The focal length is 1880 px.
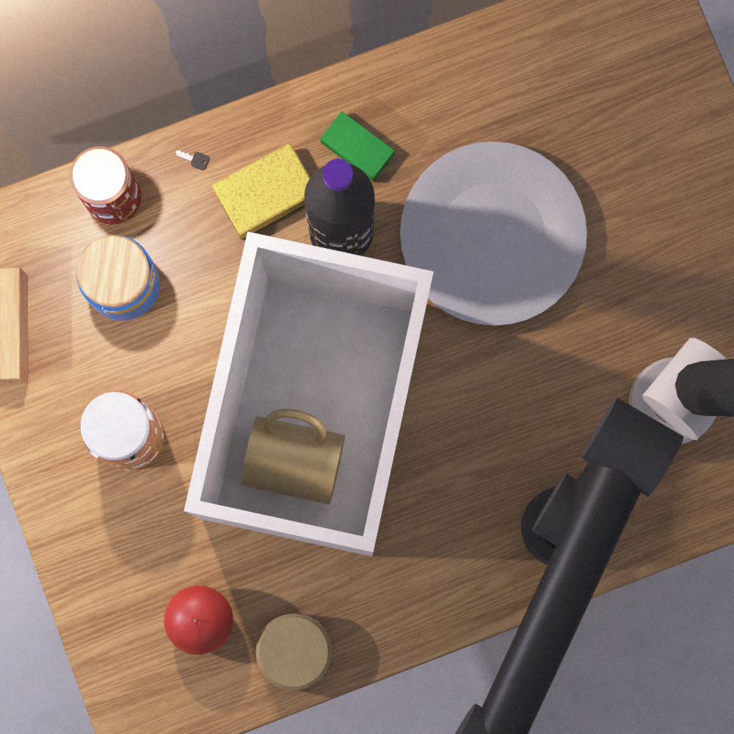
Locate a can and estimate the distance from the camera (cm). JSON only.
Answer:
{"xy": [293, 651], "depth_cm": 210.6}

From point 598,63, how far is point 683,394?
0.469m

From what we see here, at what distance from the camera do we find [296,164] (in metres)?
2.173

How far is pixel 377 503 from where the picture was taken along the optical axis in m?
1.942

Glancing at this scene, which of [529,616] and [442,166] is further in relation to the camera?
[442,166]

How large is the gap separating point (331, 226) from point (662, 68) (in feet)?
1.609

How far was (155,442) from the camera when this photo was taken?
2.104 meters

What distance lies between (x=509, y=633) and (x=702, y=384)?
0.952 meters

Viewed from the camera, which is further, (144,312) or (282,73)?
(282,73)

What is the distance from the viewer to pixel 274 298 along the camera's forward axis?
86.11 inches

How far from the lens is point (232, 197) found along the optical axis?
7.112ft

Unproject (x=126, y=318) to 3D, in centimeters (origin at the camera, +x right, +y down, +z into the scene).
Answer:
(-27.7, -5.6, 216.6)

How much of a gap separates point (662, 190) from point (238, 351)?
1.826 ft

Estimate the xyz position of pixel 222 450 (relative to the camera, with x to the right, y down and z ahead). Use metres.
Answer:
(-0.160, 0.092, 2.070)

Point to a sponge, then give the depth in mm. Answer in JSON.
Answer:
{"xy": [263, 191], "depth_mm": 2169}

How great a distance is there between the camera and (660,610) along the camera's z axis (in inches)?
109.07

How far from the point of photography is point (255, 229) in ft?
7.149

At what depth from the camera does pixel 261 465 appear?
6.843 feet
